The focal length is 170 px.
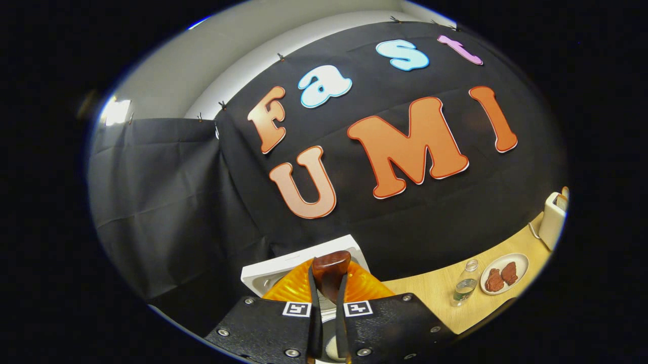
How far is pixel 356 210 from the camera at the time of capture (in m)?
0.610

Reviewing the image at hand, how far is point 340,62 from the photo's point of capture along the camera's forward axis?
1.686ft

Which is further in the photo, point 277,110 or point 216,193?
point 216,193

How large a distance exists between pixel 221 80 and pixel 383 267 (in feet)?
5.808

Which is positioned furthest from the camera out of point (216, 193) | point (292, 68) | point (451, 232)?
point (216, 193)

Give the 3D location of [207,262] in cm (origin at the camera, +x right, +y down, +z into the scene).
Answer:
(-55.8, 41.0, 52.6)

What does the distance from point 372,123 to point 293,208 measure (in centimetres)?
52.9

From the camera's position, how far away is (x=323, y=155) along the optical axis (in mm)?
616

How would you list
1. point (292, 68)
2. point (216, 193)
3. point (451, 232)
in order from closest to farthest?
point (451, 232)
point (292, 68)
point (216, 193)

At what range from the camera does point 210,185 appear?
2.409ft

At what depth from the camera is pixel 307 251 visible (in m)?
0.254

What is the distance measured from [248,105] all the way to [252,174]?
0.450 m

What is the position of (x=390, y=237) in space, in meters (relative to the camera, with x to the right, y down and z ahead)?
(0.247, 0.230, 0.575)

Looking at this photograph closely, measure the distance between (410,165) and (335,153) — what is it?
0.275 meters

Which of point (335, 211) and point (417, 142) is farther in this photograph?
point (335, 211)

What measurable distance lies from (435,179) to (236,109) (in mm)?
1110

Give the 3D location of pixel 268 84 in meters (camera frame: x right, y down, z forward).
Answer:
(-0.312, -0.614, 0.678)

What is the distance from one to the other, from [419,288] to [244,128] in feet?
3.891

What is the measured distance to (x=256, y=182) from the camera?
81.8 centimetres

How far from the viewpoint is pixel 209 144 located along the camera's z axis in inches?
31.84

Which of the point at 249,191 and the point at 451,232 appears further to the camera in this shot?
the point at 249,191

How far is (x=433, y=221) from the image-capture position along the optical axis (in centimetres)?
49.7

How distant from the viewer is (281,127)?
68.0cm
